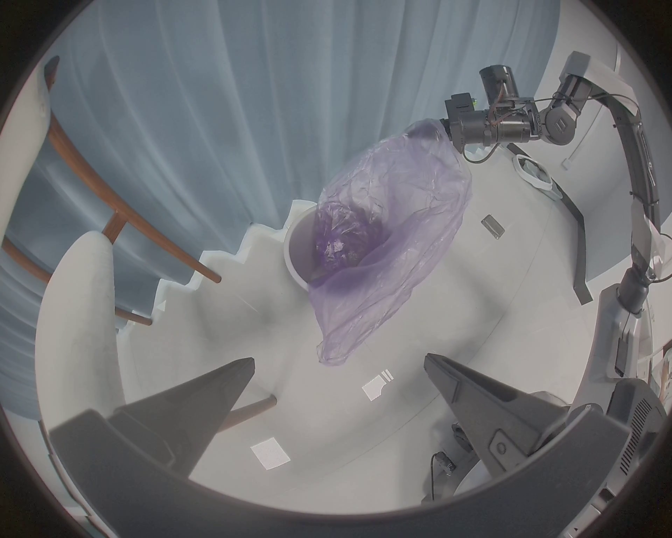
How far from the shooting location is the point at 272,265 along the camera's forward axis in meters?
0.586

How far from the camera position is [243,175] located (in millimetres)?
421

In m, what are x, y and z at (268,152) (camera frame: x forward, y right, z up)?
(0.396, -0.171, 0.298)

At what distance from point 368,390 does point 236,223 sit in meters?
0.642

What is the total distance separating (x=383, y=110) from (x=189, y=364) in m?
0.987

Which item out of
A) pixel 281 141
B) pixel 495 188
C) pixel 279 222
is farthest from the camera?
pixel 495 188

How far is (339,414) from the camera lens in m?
0.399

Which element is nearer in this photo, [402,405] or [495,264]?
[402,405]

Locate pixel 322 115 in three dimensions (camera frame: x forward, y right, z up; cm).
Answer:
(36.2, -3.2, 38.0)

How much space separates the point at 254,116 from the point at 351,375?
26.24 inches

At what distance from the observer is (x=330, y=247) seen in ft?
1.379

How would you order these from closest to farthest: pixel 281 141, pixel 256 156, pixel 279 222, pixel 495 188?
pixel 256 156 < pixel 281 141 < pixel 279 222 < pixel 495 188

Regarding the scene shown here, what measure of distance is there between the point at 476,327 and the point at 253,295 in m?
0.733

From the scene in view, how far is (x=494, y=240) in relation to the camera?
63.9 cm

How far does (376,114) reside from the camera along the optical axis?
43.5 cm

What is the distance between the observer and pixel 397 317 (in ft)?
1.693

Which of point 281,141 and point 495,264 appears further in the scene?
point 495,264

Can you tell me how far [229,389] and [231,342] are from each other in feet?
1.691

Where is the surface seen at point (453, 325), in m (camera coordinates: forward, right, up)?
(0.496, 0.371, -0.175)

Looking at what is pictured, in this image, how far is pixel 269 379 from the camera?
0.439 metres

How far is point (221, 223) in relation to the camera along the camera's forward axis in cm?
46.9

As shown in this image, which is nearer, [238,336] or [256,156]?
[256,156]

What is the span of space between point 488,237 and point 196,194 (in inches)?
41.24
